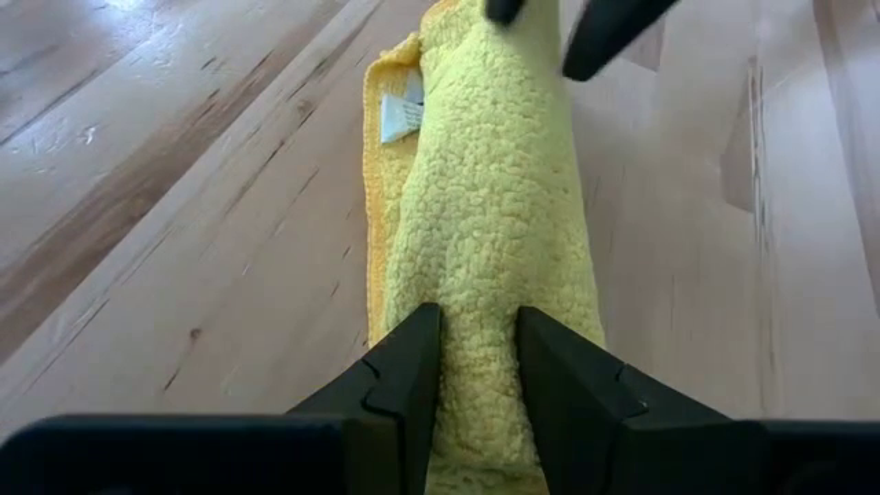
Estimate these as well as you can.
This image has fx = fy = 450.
How far is the yellow towel at x=475, y=204 from where the fingertips are? 31 mm.
